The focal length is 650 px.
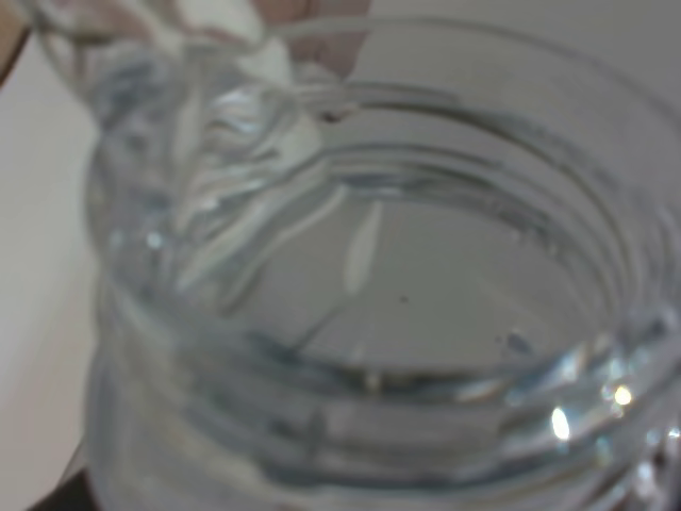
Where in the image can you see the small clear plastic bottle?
(372, 351)

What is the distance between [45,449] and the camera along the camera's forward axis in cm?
38.4

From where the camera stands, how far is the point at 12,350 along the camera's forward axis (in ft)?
1.17
